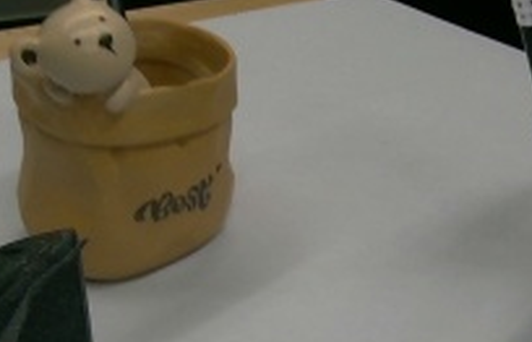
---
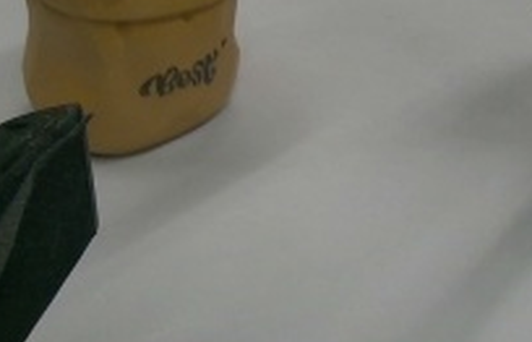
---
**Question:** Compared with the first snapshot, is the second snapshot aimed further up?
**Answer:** No

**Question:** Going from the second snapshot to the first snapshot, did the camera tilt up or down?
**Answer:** Up

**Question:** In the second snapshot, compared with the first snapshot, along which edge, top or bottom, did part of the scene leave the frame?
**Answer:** Top

